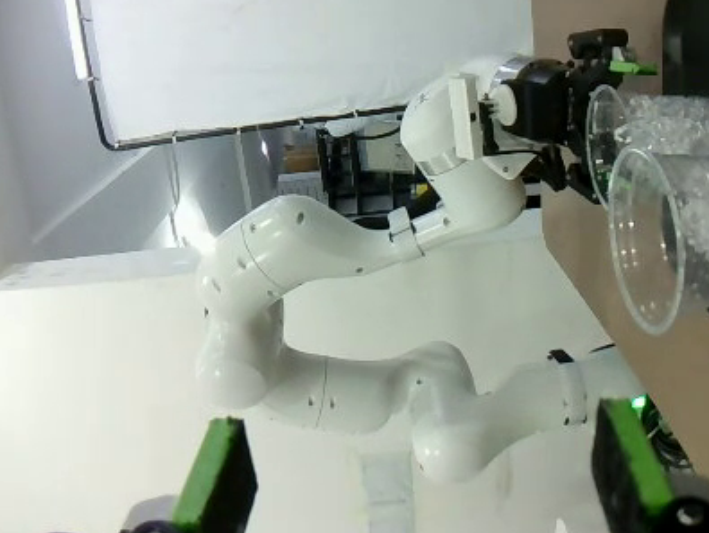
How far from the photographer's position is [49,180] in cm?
270.2

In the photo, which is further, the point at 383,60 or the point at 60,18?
the point at 60,18

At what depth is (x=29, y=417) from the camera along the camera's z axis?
2.20 meters

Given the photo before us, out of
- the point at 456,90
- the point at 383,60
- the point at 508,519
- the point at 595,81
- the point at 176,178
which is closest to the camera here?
the point at 595,81

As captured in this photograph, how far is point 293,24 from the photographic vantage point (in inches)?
88.21

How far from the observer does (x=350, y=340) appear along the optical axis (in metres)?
2.01

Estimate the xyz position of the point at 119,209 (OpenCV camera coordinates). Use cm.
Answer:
(-131.8, -30.9, 340.4)

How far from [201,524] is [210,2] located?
7.915ft

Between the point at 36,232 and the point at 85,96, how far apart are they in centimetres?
87.5

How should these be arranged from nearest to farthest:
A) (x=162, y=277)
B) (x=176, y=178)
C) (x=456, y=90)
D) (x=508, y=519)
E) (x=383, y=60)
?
(x=456, y=90)
(x=162, y=277)
(x=383, y=60)
(x=508, y=519)
(x=176, y=178)

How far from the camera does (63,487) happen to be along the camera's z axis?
2.31m

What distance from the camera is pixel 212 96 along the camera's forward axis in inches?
92.32

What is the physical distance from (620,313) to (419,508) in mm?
1932

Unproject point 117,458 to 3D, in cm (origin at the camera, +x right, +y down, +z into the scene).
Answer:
(-90.3, 74.0, 225.8)

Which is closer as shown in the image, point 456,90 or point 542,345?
point 456,90

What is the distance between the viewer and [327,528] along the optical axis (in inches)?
96.58

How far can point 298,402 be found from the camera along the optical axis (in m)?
0.89

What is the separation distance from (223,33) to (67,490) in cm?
192.0

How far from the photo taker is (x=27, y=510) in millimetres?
2372

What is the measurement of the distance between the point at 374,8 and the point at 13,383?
1.94 m

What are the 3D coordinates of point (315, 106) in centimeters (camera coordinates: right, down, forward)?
(-15.0, -59.7, 234.0)

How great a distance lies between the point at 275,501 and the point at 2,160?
5.786 ft

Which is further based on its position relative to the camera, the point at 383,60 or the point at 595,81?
the point at 383,60
